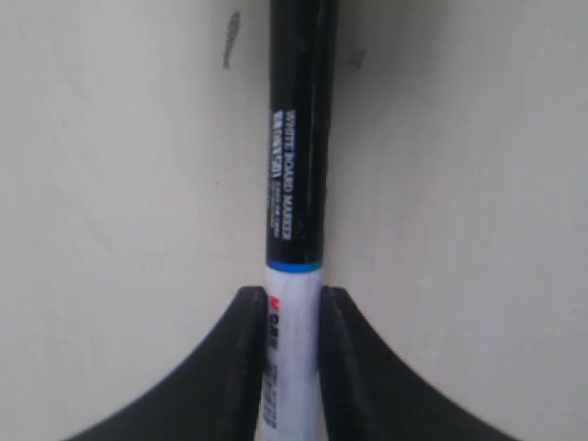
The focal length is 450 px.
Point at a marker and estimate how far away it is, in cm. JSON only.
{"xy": [296, 184], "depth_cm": 9.5}
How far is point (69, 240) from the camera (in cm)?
14.3
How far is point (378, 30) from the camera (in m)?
0.11
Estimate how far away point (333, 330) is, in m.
0.09
